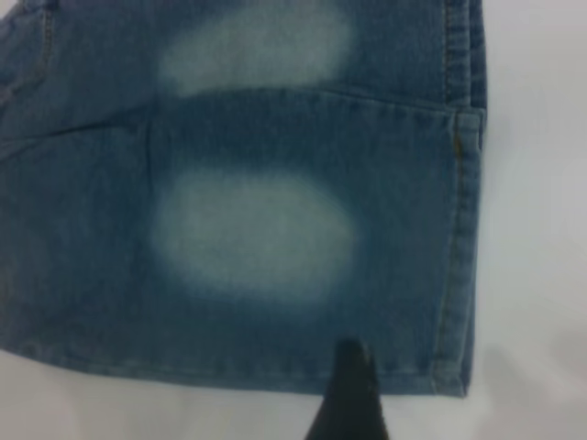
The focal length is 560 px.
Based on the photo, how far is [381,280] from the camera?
381mm

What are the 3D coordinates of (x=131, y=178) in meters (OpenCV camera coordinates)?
(-0.127, -0.038, 0.454)

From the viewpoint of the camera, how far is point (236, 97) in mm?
433

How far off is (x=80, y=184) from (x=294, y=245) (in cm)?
19.7

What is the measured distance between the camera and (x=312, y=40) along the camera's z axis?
0.43m

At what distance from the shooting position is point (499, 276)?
1.242ft

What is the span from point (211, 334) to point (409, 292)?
146 millimetres

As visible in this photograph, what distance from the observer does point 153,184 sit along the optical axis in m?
0.45

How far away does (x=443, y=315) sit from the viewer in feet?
1.21

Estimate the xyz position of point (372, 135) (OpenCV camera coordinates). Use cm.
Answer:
(6.0, -6.4, 39.8)

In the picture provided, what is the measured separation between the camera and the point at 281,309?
1.299ft

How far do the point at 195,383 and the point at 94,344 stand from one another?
91 millimetres

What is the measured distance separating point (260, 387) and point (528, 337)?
0.602ft

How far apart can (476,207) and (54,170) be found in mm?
344

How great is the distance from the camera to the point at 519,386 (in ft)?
1.18

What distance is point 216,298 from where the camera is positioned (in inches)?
16.26

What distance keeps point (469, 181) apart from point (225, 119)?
0.19m

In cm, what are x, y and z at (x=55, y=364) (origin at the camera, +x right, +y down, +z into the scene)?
(-18.6, 11.1, 45.0)
